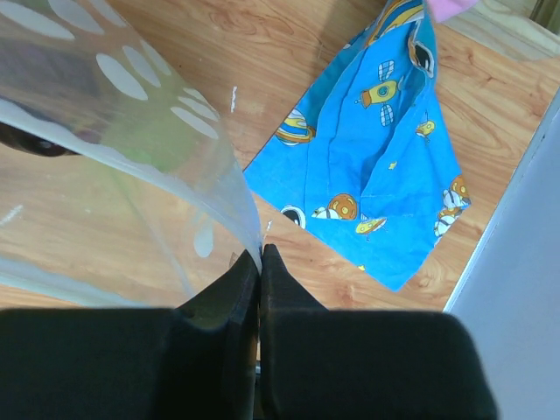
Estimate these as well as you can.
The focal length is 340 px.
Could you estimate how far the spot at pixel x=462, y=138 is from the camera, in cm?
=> ~41.7 cm.
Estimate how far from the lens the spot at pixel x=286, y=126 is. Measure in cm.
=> ~36.3 cm.
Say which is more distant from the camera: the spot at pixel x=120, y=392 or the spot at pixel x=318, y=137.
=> The spot at pixel x=318, y=137.
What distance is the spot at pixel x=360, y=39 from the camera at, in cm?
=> ~34.7 cm.
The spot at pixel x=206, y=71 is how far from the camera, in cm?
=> ~33.2 cm.
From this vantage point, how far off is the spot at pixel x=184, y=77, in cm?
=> ~33.0 cm.
